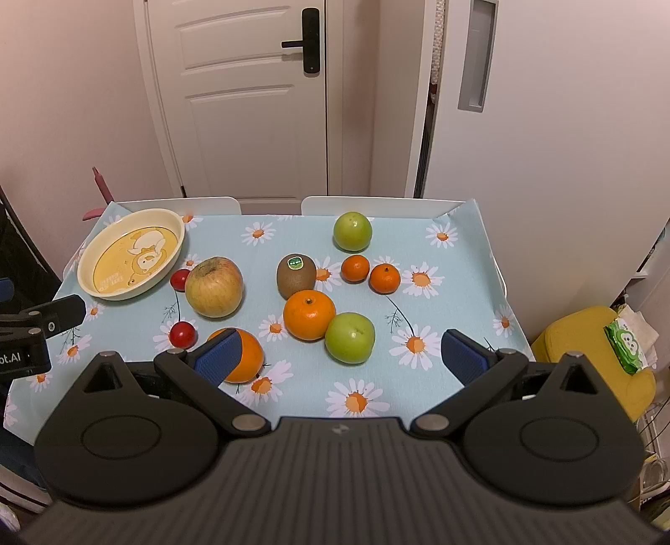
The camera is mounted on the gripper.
If the green apple at [350, 333] is dragged toward the large russet apple at [215, 286], which side of the green apple at [350, 333] trails, left or right? Right.
If the green apple at [350, 333] tows the large russet apple at [215, 286] behind it, which way is the pair heading in the image, right or left? Right.
In normalised coordinates running from -1 at the right edge to +1 at the left edge, is the plate at [133, 252]'s horizontal coordinate negative or positive? Positive.
